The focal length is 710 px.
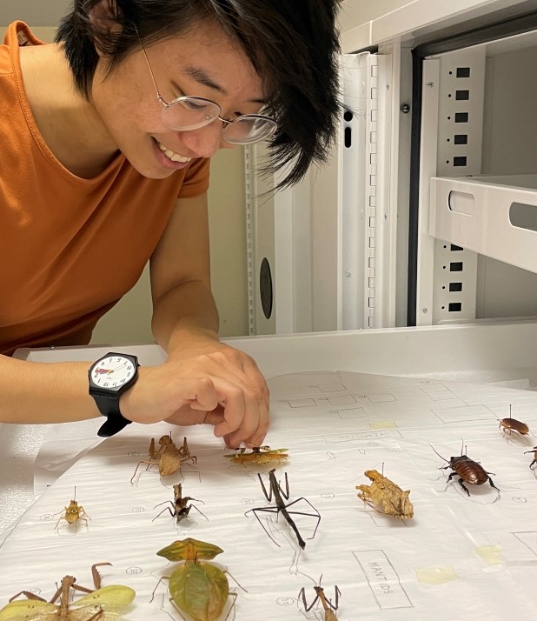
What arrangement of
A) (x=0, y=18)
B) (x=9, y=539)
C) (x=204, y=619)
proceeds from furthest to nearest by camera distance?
(x=0, y=18), (x=9, y=539), (x=204, y=619)

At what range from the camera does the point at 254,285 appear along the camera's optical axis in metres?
2.18

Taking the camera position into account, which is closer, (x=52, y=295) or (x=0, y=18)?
(x=52, y=295)

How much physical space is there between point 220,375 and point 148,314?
4.60ft

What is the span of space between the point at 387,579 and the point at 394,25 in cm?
79

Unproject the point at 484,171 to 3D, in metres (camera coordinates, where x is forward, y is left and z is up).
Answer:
(1.20, -0.36, 0.23)

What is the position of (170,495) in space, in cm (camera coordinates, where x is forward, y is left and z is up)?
(71, 10, -18)

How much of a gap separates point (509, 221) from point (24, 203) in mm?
642

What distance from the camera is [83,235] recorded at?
1.01 metres

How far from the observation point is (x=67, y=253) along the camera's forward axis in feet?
3.32

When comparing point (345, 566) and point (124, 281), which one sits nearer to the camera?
point (345, 566)

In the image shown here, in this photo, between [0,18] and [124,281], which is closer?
[124,281]

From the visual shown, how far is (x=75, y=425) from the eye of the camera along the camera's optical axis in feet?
2.93

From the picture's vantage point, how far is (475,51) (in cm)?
111

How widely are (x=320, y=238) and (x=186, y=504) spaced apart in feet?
2.74

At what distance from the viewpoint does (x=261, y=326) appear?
2.14 m

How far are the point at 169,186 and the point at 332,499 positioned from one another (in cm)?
56

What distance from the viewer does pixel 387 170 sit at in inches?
46.8

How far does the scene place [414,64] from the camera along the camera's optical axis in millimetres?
1145

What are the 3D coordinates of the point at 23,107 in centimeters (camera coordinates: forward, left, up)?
(88, 32, 26)

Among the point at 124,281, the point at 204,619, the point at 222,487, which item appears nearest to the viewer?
the point at 204,619

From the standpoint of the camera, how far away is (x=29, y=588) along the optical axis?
22.3 inches

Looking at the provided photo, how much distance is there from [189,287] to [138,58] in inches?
18.0
